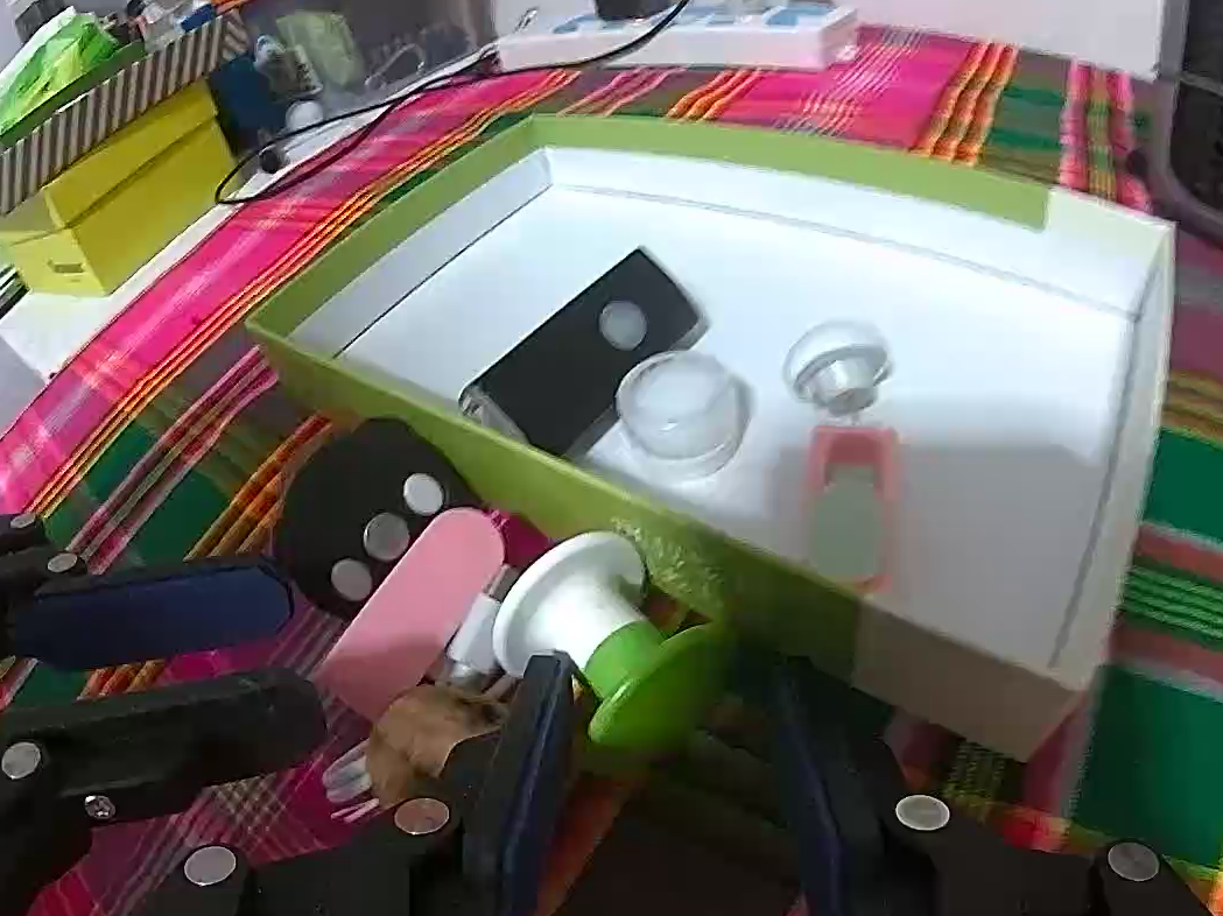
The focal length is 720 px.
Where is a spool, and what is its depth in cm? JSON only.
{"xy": [658, 687], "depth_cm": 11.1}
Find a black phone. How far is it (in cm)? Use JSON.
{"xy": [548, 393], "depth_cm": 16.9}
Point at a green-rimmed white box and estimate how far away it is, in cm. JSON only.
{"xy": [1020, 303], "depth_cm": 19.1}
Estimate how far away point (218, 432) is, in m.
0.227
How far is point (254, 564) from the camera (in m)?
0.118
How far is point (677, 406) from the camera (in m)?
0.161
